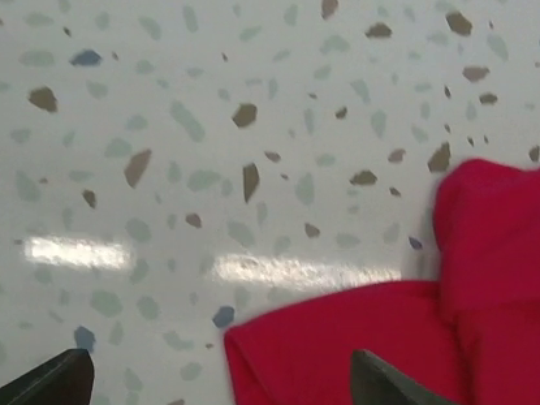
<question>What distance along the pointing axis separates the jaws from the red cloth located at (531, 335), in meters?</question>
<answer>0.101 m</answer>
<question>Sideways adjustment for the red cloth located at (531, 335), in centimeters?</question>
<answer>Right by 18.8 cm</answer>
